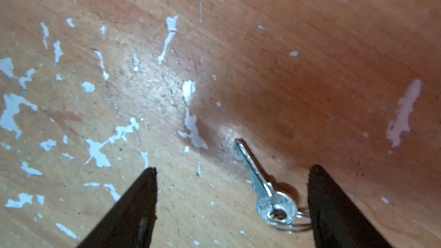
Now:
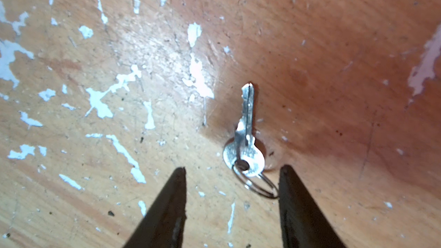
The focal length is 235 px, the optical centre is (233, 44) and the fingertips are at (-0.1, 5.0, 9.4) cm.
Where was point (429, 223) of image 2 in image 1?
out of view
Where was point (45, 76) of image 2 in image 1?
[47, 128]
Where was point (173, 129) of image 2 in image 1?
[169, 178]
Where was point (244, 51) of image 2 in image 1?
[235, 106]
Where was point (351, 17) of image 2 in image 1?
[330, 76]
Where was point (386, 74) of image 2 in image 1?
[365, 127]
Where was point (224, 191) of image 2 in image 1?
[218, 240]
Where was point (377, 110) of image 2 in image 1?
[360, 161]
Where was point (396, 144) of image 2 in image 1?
[381, 193]
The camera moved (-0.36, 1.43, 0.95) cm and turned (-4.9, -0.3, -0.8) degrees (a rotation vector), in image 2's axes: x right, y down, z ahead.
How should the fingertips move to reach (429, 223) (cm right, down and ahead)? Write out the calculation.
Match in image 1: out of view, so can't triangulate
Depth ≈ 10.7 cm
Right of the camera ≈ 9.0 cm
Down from the camera ≈ 7.7 cm
Offset = (right, down, depth) - fingertips = (9.0, 7.7, 10.7) - (-0.1, 5.0, 9.4) = (9.1, 2.7, 1.3) cm
Would closing now pinch that exact spot? no
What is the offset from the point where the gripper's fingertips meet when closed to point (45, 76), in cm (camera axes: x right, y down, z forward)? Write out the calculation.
Match in image 1: (47, 128)
Lens distortion: small, but non-square pixels can throw off triangulation
Depth ≈ 11.9 cm
Right of the camera = (x - centre x) × depth / focal length = (45 - 233) × 11.9 / 235 = -9.5 cm
Down from the camera = (y - centre y) × depth / focal length = (76 - 44) × 11.9 / 235 = 1.6 cm
Offset = (right, down, depth) - fingertips = (-9.5, 1.6, 11.9) - (-0.1, 5.0, 9.4) = (-9.4, -3.4, 2.5) cm
Would closing now pinch that exact spot? no
